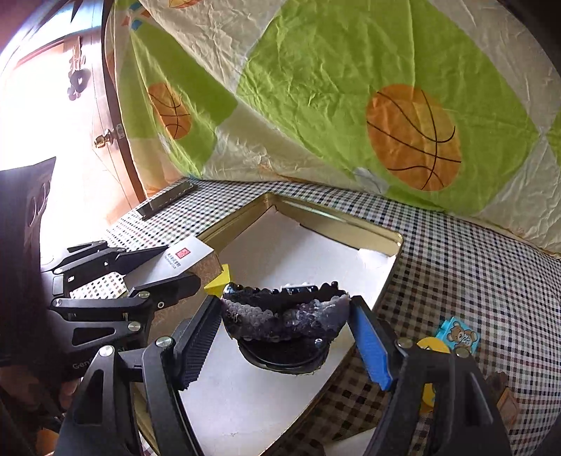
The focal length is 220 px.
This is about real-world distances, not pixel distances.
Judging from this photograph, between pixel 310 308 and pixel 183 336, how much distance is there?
6.0 cm

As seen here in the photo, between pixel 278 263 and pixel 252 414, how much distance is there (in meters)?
0.168

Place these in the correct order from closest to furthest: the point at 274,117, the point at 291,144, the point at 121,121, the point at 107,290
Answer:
the point at 107,290, the point at 274,117, the point at 291,144, the point at 121,121

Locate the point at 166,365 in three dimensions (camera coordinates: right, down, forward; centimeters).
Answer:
(-4.2, 4.9, 5.8)

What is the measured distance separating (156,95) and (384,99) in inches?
19.51

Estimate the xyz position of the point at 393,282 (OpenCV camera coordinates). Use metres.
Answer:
(0.128, 0.060, 0.214)

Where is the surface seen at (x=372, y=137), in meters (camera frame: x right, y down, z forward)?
(0.135, -0.135, 0.280)

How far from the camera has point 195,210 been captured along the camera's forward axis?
1.304 feet

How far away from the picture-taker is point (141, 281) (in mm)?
135

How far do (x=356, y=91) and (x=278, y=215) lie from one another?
21.9 cm

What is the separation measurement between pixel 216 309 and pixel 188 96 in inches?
18.24

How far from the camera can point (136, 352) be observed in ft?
0.207

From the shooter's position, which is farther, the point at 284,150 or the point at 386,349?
the point at 284,150

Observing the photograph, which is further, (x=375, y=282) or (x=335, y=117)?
(x=335, y=117)

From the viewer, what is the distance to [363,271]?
225mm

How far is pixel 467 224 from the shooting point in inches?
10.84

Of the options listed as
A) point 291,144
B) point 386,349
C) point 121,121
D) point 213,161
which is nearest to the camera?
point 386,349

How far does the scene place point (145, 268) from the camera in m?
0.146

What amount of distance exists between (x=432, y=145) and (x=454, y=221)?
0.474 feet

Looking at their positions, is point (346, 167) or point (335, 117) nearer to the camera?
point (335, 117)

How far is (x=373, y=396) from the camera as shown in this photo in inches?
4.77

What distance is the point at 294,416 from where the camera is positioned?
0.114m

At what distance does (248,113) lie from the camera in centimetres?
37.0
